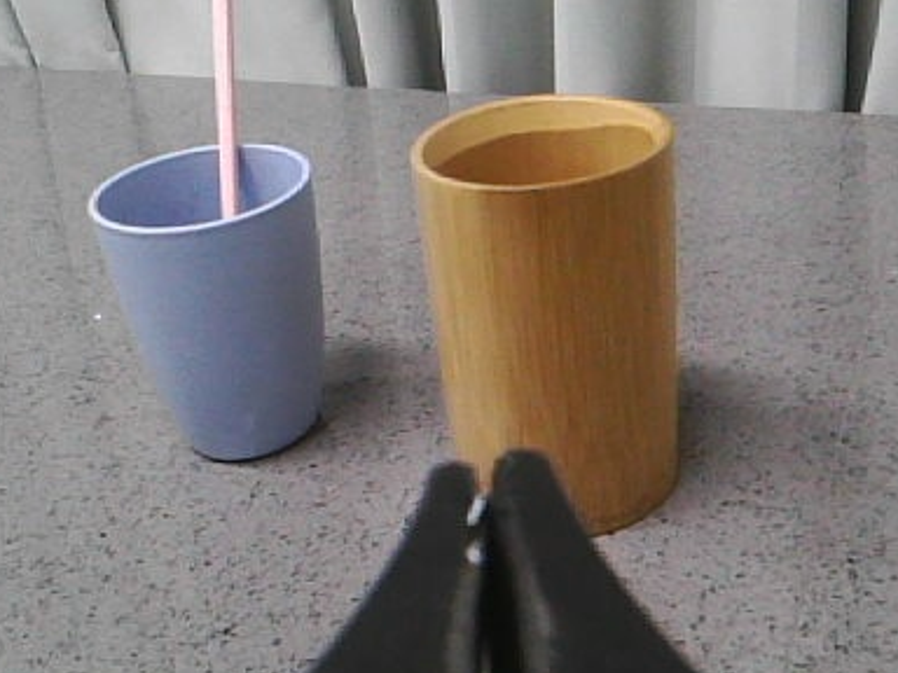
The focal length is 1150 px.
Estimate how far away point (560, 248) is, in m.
0.33
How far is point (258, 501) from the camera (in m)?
0.41
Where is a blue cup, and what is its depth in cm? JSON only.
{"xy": [220, 293], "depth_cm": 39.3}
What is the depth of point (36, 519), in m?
0.42
